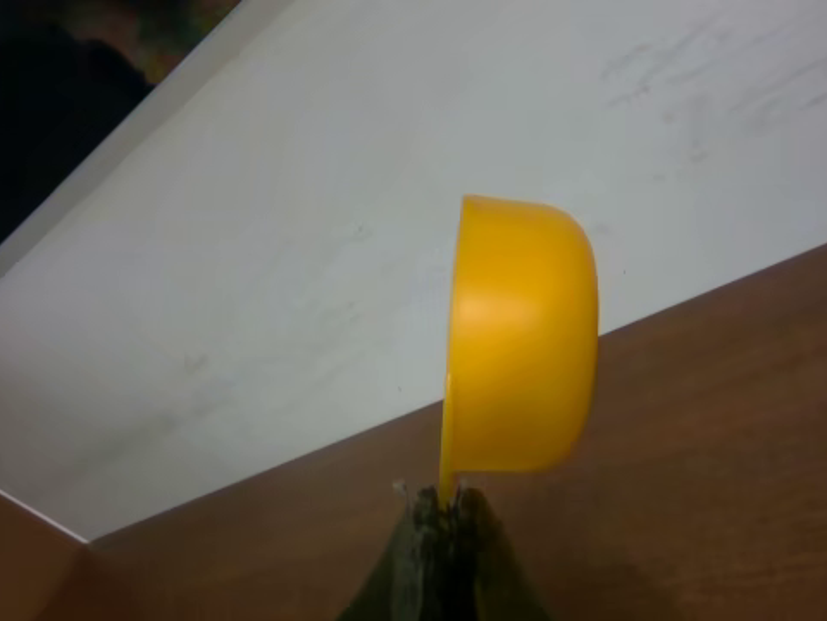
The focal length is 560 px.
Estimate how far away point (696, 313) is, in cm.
46.7
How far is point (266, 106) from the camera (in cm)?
44.2
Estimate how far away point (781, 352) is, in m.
0.389
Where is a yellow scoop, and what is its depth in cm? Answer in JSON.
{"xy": [522, 321], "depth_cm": 9.3}
